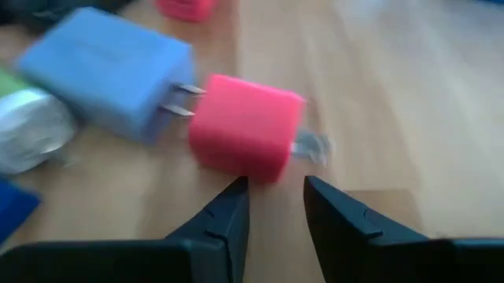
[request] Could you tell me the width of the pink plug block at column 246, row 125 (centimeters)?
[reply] 4 cm
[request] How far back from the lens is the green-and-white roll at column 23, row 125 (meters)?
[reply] 0.09 m
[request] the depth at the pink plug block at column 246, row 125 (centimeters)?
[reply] 10 cm
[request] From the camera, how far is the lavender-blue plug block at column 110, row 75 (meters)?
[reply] 0.11 m
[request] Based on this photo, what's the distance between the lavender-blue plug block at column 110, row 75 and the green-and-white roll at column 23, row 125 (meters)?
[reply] 0.04 m
